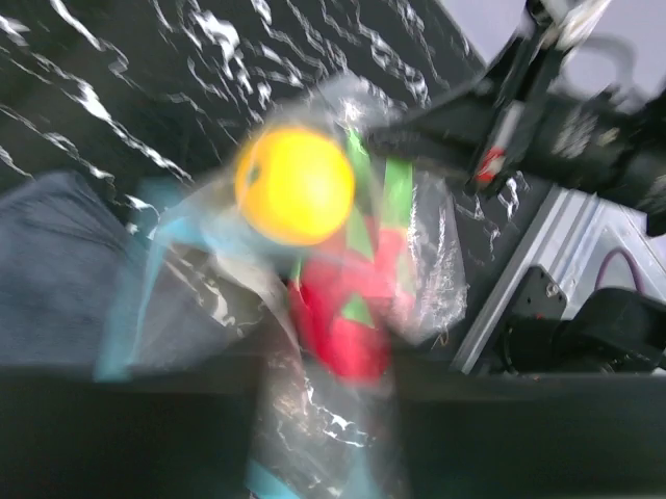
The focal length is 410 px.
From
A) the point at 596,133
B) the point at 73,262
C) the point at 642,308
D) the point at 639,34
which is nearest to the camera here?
the point at 596,133

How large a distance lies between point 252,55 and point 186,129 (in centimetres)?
9.7

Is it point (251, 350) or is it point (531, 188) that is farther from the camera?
point (531, 188)

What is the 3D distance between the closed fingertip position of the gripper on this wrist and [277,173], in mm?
54

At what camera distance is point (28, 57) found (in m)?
0.286

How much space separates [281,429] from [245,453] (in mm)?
43

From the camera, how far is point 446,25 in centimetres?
48.1

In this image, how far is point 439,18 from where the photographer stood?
1.563 ft

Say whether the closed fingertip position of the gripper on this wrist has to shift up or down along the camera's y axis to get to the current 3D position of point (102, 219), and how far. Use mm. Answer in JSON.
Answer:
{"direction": "up", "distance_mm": 42}

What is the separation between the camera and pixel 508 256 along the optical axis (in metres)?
0.475

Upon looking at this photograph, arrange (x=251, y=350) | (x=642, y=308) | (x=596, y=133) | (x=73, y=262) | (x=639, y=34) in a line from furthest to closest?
(x=639, y=34), (x=642, y=308), (x=73, y=262), (x=596, y=133), (x=251, y=350)

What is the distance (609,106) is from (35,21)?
1.284ft

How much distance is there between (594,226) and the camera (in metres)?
0.550

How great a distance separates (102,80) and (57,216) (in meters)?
0.118

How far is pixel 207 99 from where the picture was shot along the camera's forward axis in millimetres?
339

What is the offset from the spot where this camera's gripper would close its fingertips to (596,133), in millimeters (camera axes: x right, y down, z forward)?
(156, -90, 87)

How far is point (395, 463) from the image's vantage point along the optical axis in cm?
6.3

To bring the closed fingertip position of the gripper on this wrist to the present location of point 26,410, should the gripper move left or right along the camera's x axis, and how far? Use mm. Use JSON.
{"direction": "left", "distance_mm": 23}

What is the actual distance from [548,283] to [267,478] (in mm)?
482

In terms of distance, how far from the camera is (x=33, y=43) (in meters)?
0.289

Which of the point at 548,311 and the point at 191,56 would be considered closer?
the point at 191,56

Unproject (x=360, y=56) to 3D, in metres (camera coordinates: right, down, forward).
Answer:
(0.027, -0.203, 0.417)

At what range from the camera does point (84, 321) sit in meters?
0.261

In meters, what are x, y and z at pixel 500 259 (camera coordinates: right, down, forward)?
(0.191, 0.007, 0.467)

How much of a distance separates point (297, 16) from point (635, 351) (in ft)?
1.369

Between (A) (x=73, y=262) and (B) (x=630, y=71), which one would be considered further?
(B) (x=630, y=71)

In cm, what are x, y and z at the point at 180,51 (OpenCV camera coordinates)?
(-12.8, -16.8, 33.5)
